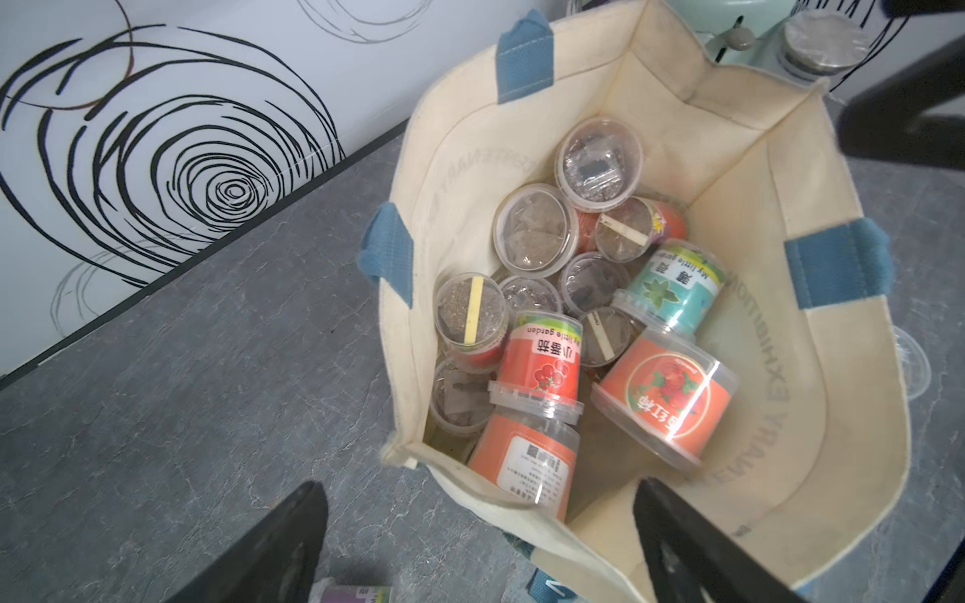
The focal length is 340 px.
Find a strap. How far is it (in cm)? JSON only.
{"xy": [839, 260], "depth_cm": 17.6}
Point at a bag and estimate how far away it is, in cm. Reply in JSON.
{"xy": [799, 480], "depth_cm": 17.9}
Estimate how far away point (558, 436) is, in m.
0.221
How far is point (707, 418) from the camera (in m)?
0.207
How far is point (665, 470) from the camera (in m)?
0.218
